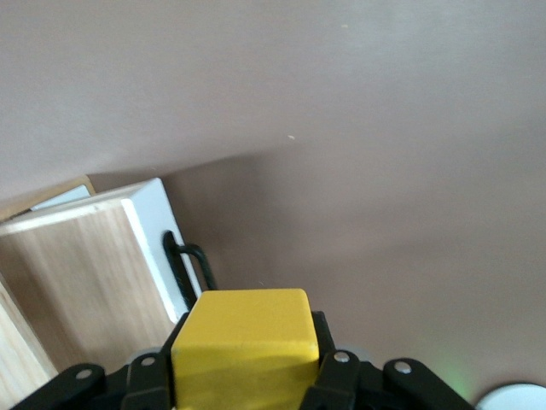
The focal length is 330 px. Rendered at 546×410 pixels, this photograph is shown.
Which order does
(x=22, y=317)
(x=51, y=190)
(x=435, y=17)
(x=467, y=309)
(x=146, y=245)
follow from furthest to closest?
(x=467, y=309) → (x=51, y=190) → (x=435, y=17) → (x=22, y=317) → (x=146, y=245)

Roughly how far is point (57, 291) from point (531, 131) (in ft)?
2.132

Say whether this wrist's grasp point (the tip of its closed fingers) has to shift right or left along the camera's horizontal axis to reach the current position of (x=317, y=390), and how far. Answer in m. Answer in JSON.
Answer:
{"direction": "right", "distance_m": 0.022}

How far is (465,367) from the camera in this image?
0.567 meters

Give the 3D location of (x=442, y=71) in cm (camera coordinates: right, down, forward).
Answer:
(21.4, -17.2, 41.8)

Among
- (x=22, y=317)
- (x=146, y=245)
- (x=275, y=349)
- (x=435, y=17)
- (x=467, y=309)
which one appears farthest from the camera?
(x=467, y=309)

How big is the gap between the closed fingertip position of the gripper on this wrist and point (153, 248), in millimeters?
197

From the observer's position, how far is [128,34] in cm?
43.1

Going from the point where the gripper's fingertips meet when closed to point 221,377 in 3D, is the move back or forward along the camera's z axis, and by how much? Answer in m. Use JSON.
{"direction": "back", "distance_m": 0.053}

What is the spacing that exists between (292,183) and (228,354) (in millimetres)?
383

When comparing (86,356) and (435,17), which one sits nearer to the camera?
(435,17)

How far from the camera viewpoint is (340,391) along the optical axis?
0.295 feet

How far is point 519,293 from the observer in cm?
51.2

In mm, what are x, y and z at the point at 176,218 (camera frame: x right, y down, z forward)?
(-153, 18, 512)

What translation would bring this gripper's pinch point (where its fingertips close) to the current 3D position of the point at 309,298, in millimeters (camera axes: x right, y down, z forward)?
(67, 91, 378)

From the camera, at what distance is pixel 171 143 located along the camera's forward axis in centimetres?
47.4

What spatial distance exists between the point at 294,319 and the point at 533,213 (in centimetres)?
50.4

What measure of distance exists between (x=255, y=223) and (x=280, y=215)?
40 millimetres

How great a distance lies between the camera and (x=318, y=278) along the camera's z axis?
52.9cm

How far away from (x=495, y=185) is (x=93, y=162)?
22.98 inches

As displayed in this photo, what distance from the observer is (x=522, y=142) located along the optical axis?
0.439 m

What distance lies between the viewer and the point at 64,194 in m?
0.437

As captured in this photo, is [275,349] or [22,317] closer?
[275,349]

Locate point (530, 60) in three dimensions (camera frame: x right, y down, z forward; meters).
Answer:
(0.317, -0.181, 0.406)

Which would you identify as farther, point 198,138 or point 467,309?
point 467,309

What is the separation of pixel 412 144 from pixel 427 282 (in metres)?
0.221

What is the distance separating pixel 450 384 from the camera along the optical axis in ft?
1.906
